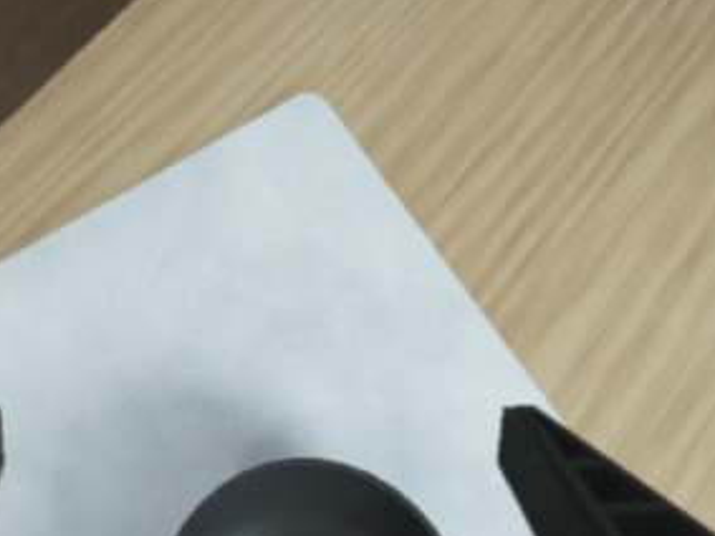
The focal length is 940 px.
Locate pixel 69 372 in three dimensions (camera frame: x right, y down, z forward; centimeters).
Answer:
(-13.2, 4.9, 42.6)

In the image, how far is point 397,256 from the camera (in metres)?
0.468

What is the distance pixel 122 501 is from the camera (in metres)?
0.415

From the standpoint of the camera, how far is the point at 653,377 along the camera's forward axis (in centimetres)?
47.5

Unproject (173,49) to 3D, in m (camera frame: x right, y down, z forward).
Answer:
(-0.097, -0.115, 0.481)

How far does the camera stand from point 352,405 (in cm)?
44.5

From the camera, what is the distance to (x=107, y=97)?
46.8cm

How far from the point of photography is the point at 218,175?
46.4 cm

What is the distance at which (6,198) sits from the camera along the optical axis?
444 millimetres

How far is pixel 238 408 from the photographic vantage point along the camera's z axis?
43.5cm

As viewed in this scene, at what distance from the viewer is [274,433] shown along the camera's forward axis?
435 millimetres
